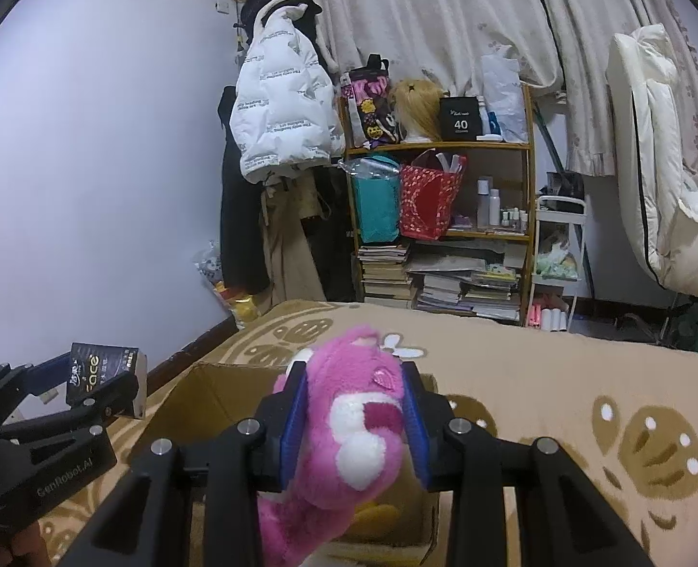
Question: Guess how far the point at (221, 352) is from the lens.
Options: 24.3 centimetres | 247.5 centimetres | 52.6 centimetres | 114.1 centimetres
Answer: 52.6 centimetres

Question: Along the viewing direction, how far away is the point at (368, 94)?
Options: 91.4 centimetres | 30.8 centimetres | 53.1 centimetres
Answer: 91.4 centimetres

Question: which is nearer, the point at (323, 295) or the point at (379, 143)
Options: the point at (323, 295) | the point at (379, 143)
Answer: the point at (379, 143)

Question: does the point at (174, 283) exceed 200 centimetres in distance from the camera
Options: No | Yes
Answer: No

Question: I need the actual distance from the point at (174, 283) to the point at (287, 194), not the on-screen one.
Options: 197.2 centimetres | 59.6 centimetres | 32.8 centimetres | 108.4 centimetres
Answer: 59.6 centimetres

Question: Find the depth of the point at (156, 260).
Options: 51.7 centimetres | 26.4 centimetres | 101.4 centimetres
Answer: 101.4 centimetres

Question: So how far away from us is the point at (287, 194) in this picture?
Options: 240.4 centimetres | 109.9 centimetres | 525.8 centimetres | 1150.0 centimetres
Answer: 109.9 centimetres

